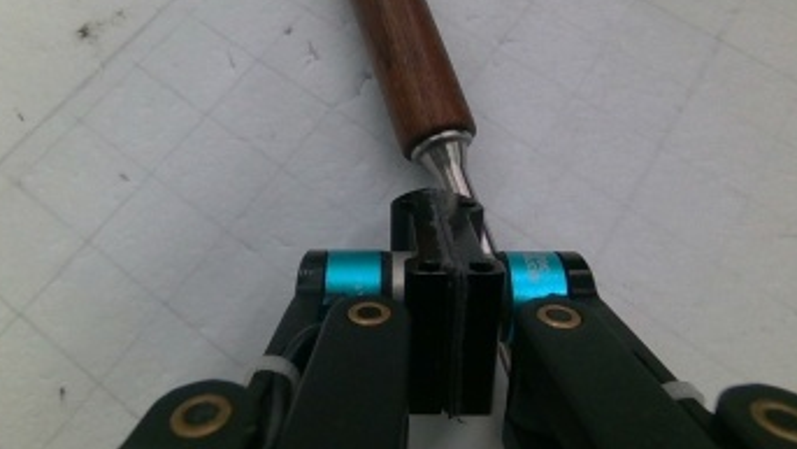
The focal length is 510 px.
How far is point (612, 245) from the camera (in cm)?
11.5
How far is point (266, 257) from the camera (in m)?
0.11
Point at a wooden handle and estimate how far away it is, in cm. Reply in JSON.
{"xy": [414, 75], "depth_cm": 10.6}
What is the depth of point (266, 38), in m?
0.13
